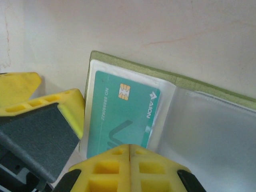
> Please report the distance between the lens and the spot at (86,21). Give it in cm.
Relative to the camera, the spot at (86,21) sits at a depth of 14.4 centimetres.
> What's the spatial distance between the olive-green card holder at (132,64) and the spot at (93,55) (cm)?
Going straight from the olive-green card holder at (132,64) to the spot at (93,55) covers 4.5 centimetres.
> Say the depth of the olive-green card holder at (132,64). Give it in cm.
In camera coordinates, the olive-green card holder at (132,64) has a depth of 11.7 centimetres.
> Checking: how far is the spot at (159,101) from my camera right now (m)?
From where the picture was taken, the spot at (159,101) is about 0.108 metres away.
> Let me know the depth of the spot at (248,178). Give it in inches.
Along the camera's viewing axis, the spot at (248,178) is 3.5 inches out.
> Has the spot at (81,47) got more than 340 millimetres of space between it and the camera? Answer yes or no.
no
